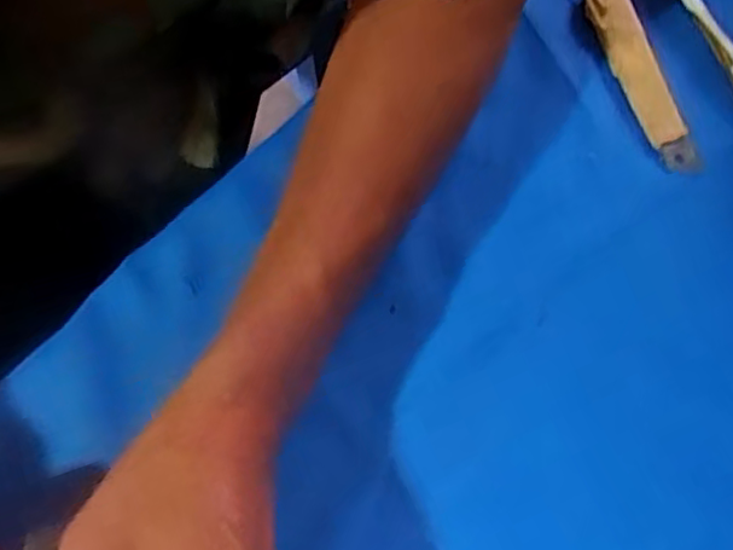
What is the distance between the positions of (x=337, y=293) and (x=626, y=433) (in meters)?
0.16

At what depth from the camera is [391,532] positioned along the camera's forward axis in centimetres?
33.7

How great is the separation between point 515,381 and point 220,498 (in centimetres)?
15.8

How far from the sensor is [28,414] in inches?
14.05

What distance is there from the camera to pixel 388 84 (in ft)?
1.04

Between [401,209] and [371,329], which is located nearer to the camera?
[401,209]

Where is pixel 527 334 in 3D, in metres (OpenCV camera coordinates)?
(0.080, 0.029, 0.360)

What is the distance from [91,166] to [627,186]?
30.9 centimetres

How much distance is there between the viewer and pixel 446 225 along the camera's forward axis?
36.8 centimetres

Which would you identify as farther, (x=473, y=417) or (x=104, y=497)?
(x=473, y=417)

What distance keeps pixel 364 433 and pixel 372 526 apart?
43 millimetres

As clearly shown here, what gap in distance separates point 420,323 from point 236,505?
132mm

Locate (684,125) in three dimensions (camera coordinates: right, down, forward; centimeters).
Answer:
(16.1, -7.5, 37.3)

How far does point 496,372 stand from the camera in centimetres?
35.8

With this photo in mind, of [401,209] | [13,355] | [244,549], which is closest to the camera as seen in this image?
[244,549]

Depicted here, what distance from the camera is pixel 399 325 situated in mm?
360

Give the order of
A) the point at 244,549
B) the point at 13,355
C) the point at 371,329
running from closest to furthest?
1. the point at 244,549
2. the point at 371,329
3. the point at 13,355

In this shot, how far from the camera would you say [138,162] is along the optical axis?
18.08 inches

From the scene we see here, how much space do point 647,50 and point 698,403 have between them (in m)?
0.18

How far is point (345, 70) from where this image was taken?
325 millimetres

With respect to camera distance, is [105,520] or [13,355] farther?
[13,355]

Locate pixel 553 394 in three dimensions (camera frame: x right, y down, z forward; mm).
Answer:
(93, 59, 358)

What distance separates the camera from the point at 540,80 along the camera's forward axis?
0.39 meters
